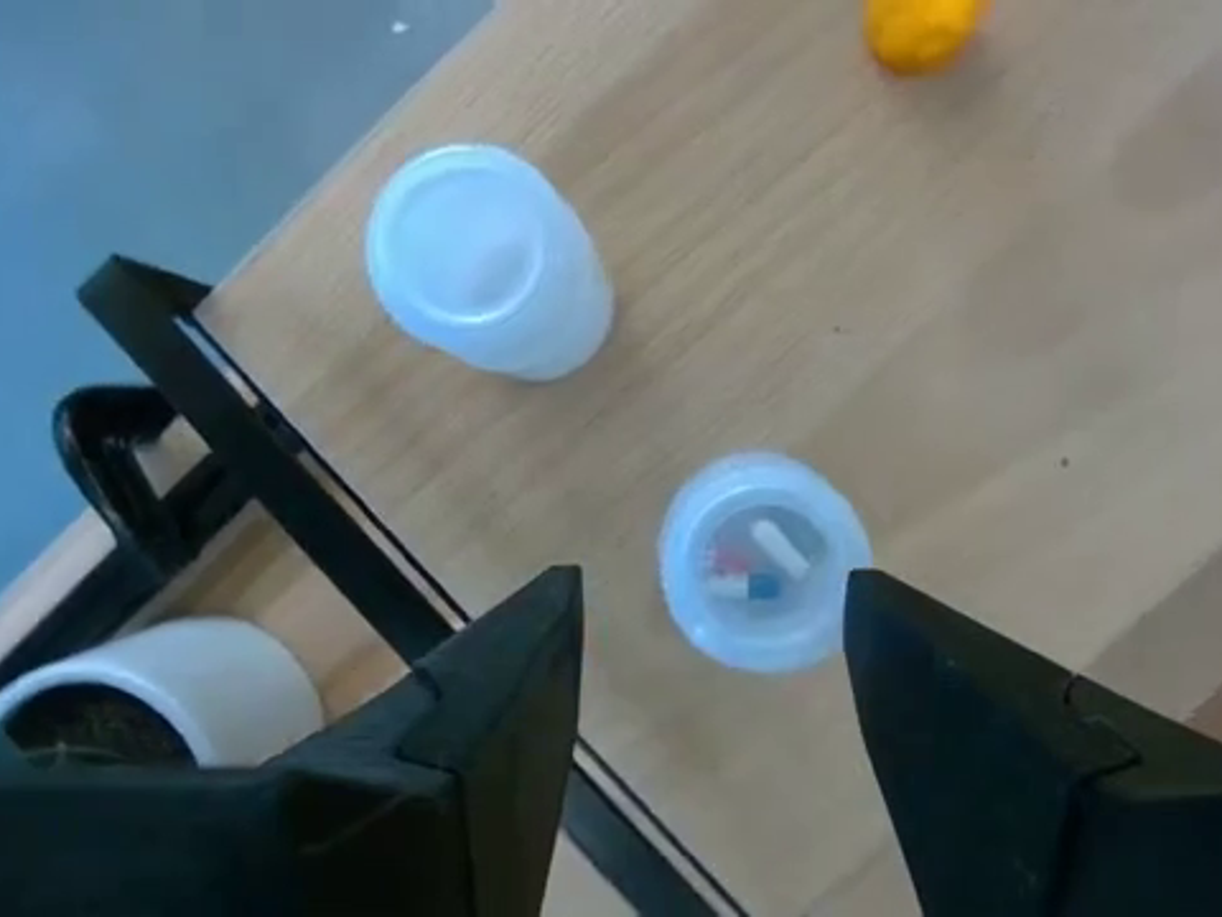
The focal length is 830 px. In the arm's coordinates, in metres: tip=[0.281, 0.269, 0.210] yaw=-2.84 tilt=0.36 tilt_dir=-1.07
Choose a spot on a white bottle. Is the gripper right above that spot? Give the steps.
White bottle: at (487, 276)
Where the gripper would land: (729, 594)
Gap right in the image ≈ -0.036 m
Gap up in the image ≈ 0.048 m
Image right, in the arm's axes = (cos(yaw), sin(yaw)) = (cos(-2.84), sin(-2.84)) = (-0.955, -0.297)
Image up, in the arm's axes = (-sin(yaw), cos(yaw)) = (0.297, -0.955)
Move = gap right × image right + gap up × image up = -0.036 × (-0.955, -0.297) + 0.048 × (0.297, -0.955) = (0.049, -0.035) m
New position = tip + move = (0.281, 0.269) + (0.049, -0.035) = (0.330, 0.234) m
Length of the move = √(0.049² + (-0.035)²) = 0.060 m
Lined up (within 0.02 m)? 0.060 ≥ 0.02, so no
